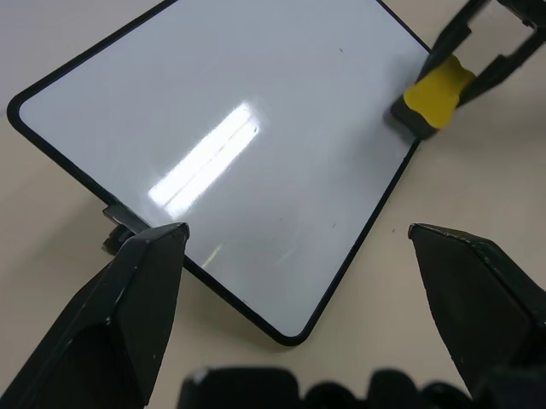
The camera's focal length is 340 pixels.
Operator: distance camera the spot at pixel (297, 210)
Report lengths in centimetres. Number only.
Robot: 20.7
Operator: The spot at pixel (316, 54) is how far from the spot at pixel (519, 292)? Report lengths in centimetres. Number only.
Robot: 22.5
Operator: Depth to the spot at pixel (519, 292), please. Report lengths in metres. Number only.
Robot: 0.062
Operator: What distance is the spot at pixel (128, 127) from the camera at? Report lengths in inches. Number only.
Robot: 7.1
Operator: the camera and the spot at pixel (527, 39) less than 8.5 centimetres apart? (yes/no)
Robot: no
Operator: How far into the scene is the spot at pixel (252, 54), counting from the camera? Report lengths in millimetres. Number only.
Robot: 225
